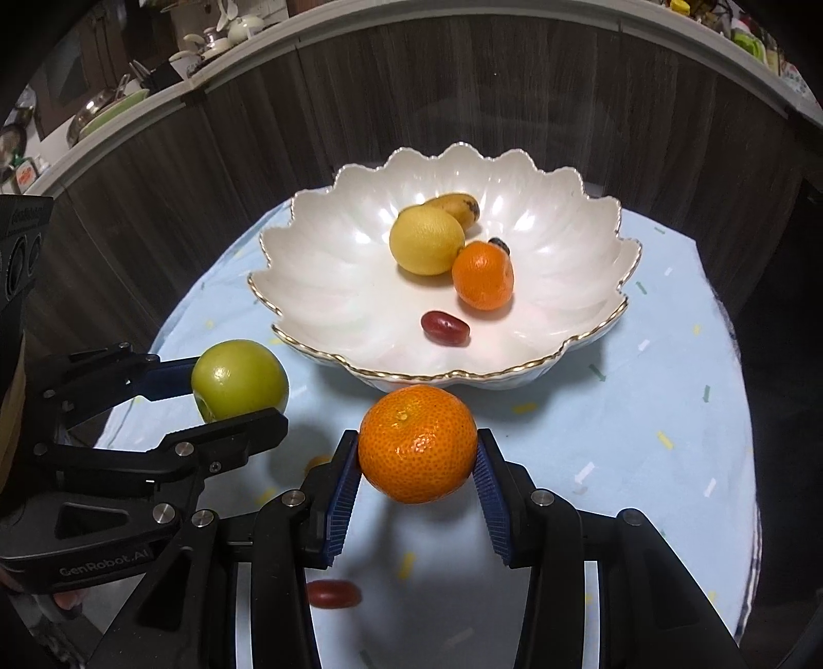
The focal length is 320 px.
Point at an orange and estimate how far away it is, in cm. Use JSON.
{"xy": [418, 435], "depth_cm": 9.9}
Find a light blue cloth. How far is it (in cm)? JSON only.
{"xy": [638, 419], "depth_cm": 16.1}
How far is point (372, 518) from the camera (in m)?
0.15
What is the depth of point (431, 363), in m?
0.20
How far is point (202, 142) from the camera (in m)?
0.57
